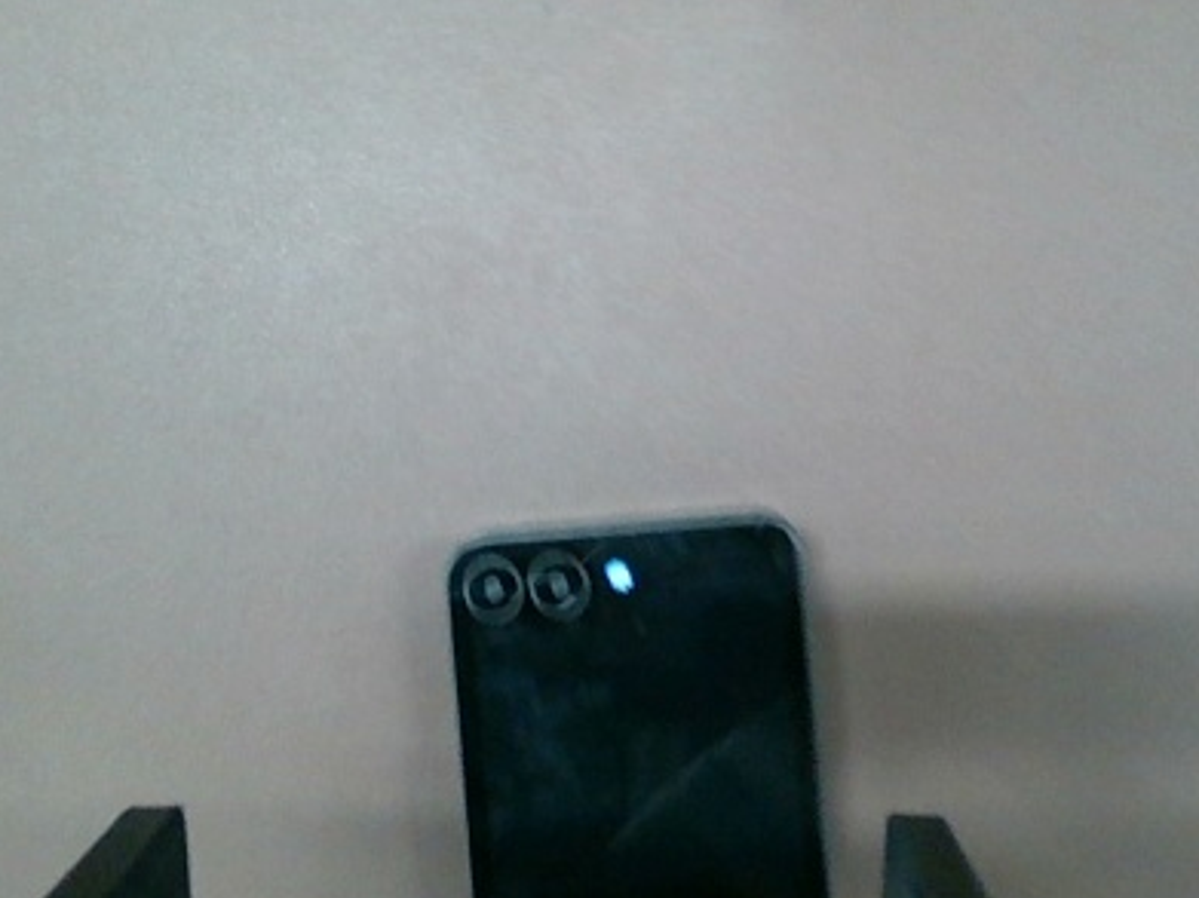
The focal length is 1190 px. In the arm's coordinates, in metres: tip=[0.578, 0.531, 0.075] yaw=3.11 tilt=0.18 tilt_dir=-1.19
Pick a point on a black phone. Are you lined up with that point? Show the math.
Black phone: at (639, 724)
Spot straight below the gripper: (594, 727)
Offset right in the image ≈ 0.009 m
Offset up in the image ≈ 0.001 m
Image right, in the arm's axes = (cos(yaw), sin(yaw)) = (cos(3.11), sin(3.11)) = (-1.000, 0.032)
Image up, in the arm's axes = (-sin(yaw), cos(yaw)) = (-0.032, -1.000)
Move = offset right × image right + offset up × image up = 0.009 × (-1.000, 0.032) + 0.001 × (-0.032, -1.000) = (-0.009, -0.001) m
Goal = tip + move = (0.578, 0.531) + (-0.009, -0.001) = (0.569, 0.530) m
Length of the move = √((-0.009)² + (-0.001)²) = 0.009 m
Lined up (within 0.02 m)? 0.009 < 0.02, so yes
